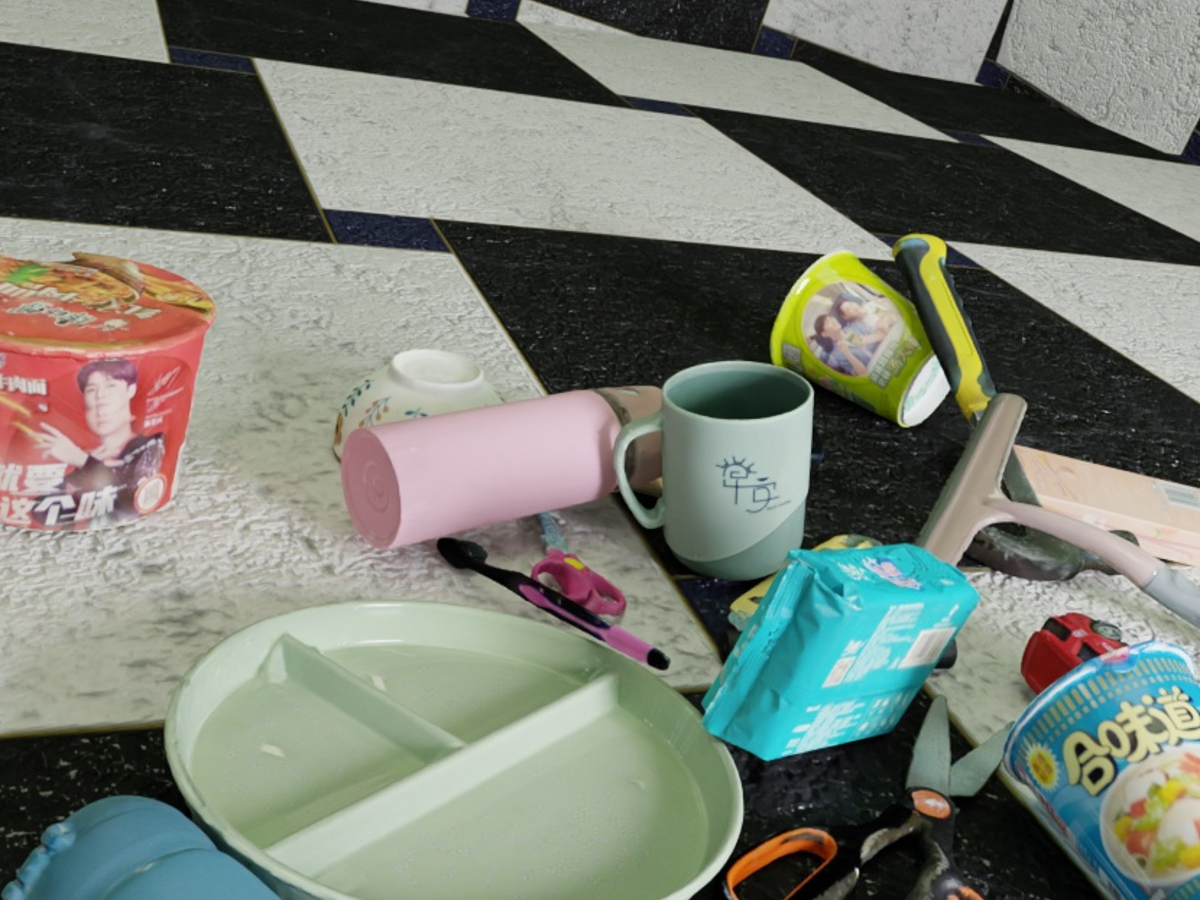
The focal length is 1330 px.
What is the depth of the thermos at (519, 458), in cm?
75.5
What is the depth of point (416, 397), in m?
0.782
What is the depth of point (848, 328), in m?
0.993
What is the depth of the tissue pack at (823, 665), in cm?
60.9
